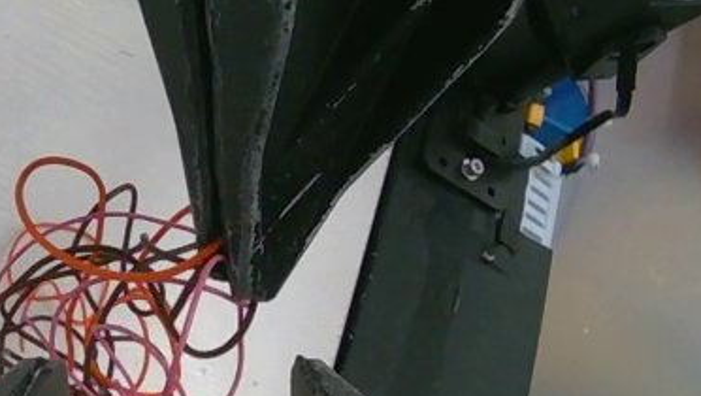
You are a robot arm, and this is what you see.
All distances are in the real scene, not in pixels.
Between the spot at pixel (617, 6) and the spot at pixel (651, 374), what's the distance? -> My estimate is 10.3 inches.
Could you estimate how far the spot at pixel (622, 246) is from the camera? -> Close to 24.3 inches.
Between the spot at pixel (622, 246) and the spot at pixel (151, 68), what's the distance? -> Just about 14.2 inches.
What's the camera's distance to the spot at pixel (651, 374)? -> About 23.4 inches.
